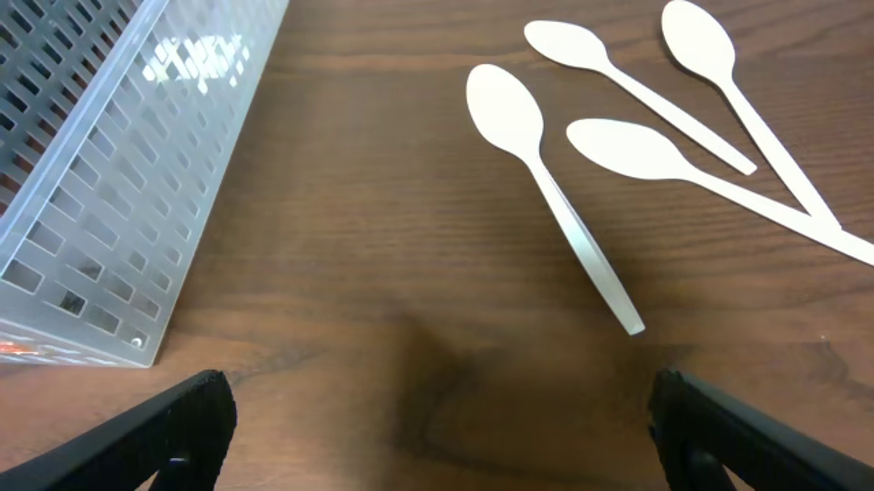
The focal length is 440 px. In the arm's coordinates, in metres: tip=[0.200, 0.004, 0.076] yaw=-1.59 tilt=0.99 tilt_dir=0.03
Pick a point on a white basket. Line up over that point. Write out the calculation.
White basket: pixel (131, 72)
Going straight down, the gripper lands at: (448, 456)
Offset right in the picture ≈ -0.124 m
Offset up in the picture ≈ 0.130 m
Picture right, in the arm's axes = (cos(yaw), sin(yaw)) = (cos(-1.59), sin(-1.59)) = (-0.019, -1.000)
Picture up, in the arm's axes = (-sin(yaw), cos(yaw)) = (1.000, -0.019)
Move = offset right × picture right + offset up × picture up = -0.124 × (-0.019, -1.000) + 0.130 × (1.000, -0.019) = (0.132, 0.122) m
Target = tip + move = (0.200, 0.004) + (0.132, 0.122) = (0.332, 0.126) m
Distance to move = √(0.132² + 0.122²) = 0.180 m
Lined up already (within 0.02 m)? 0.180 ≥ 0.02, so no
